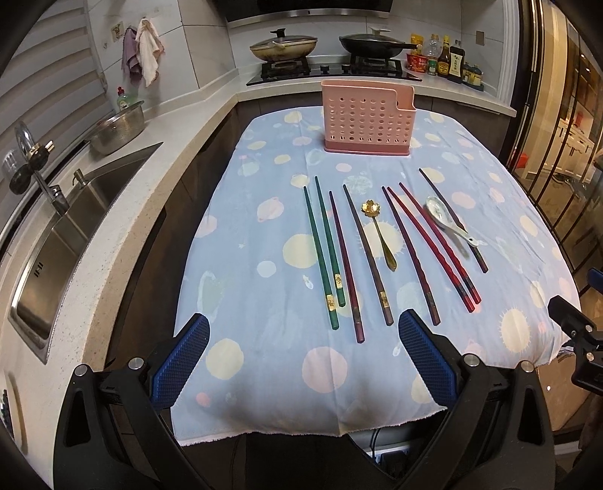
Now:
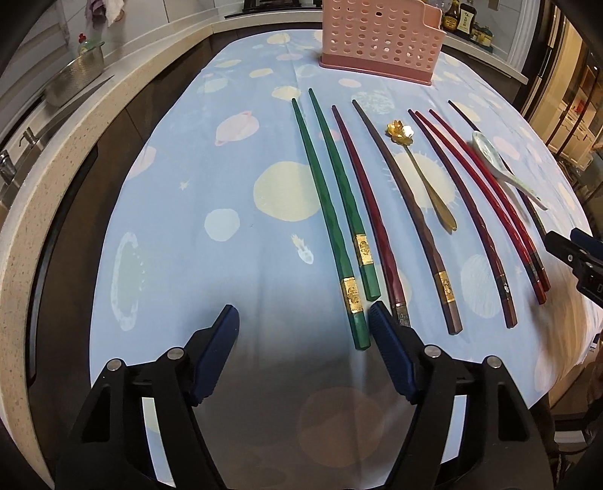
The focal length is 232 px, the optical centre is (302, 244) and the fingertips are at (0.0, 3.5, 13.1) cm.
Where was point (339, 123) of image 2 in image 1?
[332, 205]
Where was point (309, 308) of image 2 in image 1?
[310, 308]
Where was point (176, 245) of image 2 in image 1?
[241, 279]
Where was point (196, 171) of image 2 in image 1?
[247, 237]
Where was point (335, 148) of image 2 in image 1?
[328, 224]
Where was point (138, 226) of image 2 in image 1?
[214, 268]
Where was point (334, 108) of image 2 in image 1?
[330, 193]
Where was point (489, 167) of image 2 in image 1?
[437, 222]
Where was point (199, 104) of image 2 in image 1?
[241, 185]
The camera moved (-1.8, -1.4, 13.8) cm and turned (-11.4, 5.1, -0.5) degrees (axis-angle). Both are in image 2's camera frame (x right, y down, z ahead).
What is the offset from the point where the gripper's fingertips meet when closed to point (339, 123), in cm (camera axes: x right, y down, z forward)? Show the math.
Match in image 1: (332, 205)
Lens distortion: too large to triangulate
Estimated depth: about 19.3 cm
Right of the camera: about 3.4 cm
Down from the camera: about -11.2 cm
Offset = (right, down, depth) - fingertips = (3.4, -11.2, 19.3) - (0.0, 3.5, 13.1) = (3.4, -14.7, 6.2) cm
If I closed now, would that point be between the fingertips? no
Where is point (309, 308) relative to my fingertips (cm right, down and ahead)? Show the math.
Match in image 1: (310, 308)
Lens distortion: small
With the camera's turn undone = (310, 308) rotated by (11.4, -5.1, 0.5) degrees = (289, 260)
Shift in y = 260 - 308 = -48 px
Pixels from centre = 260 - 244 = 16 px
Depth = (focal length * move down - pixels from centre * move ahead) / shift = (232 * (-1.4) - 16 * 13.8) / (-48) = (-324.8 - 220.8) / (-48) = -545.6 / (-48) = 11.4 cm
Right of the camera = (x - centre x) * depth / focal length = (309 - 302) * 11.4 / 232 = 0.3 cm
Down from the camera = (y - centre y) * depth / focal length = (308 - 244) * 11.4 / 232 = 3.1 cm
Offset = (right, down, depth) - fingertips = (0.3, 3.1, 11.4) - (0.0, 3.5, 13.1) = (0.3, -0.4, -1.7) cm
If I closed now, would that point be between the fingertips? yes
